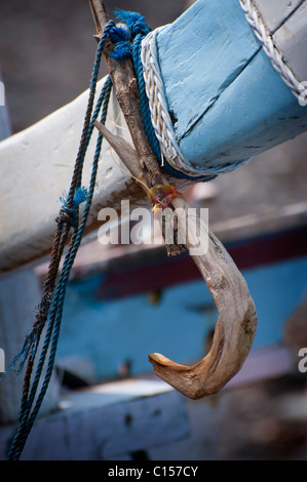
quick q: the blue twine knot at pixel [126, 33] under 92 cm from the cam? Yes or no? -> Yes.
distance from camera to the curved driftwood hook at pixel [222, 294]? A rough figure will do. -> 57 cm.
distance from camera to point [187, 53]? A rough figure will do. -> 60 cm.
Quick one: depth of point [167, 94]? A rough figure will do. -> 61 cm.
